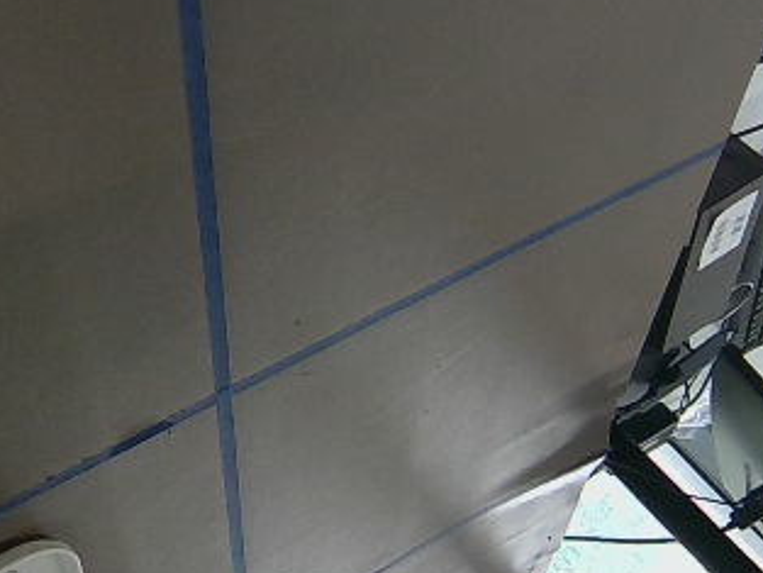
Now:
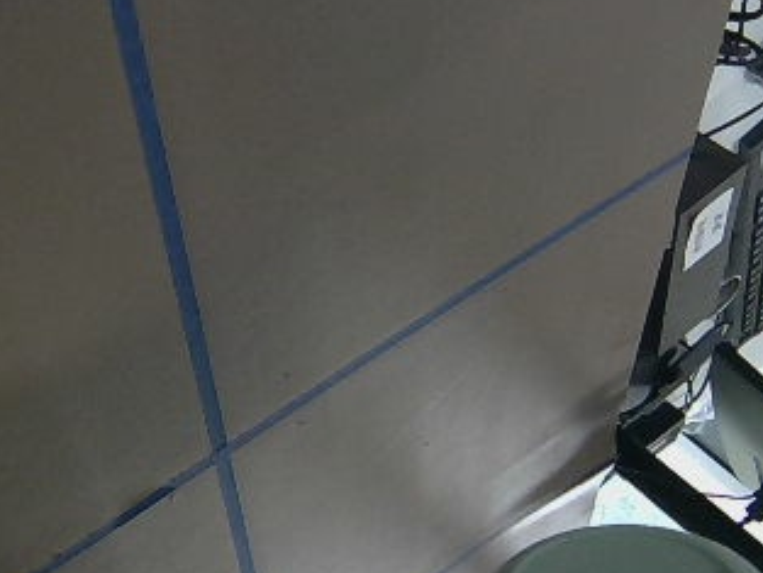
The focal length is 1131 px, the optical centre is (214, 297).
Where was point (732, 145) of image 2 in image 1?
[762, 148]
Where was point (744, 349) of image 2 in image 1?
[749, 357]
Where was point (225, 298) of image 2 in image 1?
[246, 236]
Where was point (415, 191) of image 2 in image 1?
[447, 150]
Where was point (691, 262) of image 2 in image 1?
[706, 262]
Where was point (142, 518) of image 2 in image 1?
[138, 450]
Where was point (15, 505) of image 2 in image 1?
[15, 421]
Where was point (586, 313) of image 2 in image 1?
[598, 298]
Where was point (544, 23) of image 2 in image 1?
out of view
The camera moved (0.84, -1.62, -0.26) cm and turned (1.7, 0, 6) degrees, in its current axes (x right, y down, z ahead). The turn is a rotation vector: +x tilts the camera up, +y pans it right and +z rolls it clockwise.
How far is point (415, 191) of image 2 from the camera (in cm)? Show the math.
Same point in image 1: (447, 150)
Lens distortion: small
Without the rotation = (447, 150) rotated by (-1.7, 0, -6) degrees = (431, 161)
Parallax in y = 161 − 191 = -30 px
Pixels from centre = 161 − 297 = -136 px
Depth = (focal length × move down − pixels from centre × move ahead) ÷ parallax = (1131 × (-1.62) − (-136) × (-0.26)) ÷ (-30) = (-1832.22 − 35.36) ÷ (-30) = -1867.58 ÷ (-30) = 62.3 cm
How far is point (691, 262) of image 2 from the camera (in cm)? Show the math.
Same point in image 1: (706, 262)
Lens distortion: small
Without the rotation = (706, 262) rotated by (-1.7, 0, -6) degrees = (701, 244)
Parallax in y = 244 − 262 = -18 px
Pixels from centre = 244 − 297 = -53 px
Depth = (focal length × move down − pixels from centre × move ahead) ÷ parallax = (1131 × (-1.62) − (-53) × (-0.26)) ÷ (-18) = (-1832.22 − 13.78) ÷ (-18) = -1846 ÷ (-18) = 102.6 cm
